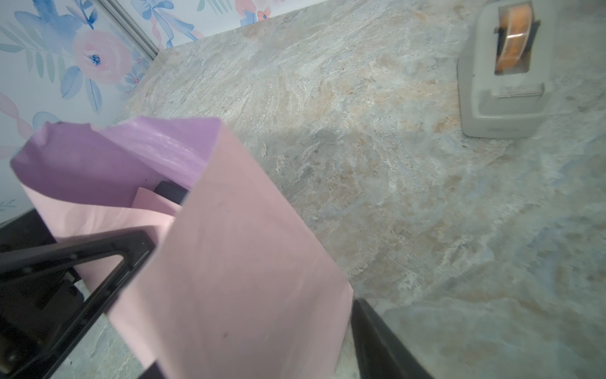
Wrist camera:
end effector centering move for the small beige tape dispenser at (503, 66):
196 mm to the right, then 94 mm up
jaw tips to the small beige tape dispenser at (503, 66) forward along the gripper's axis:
151 mm
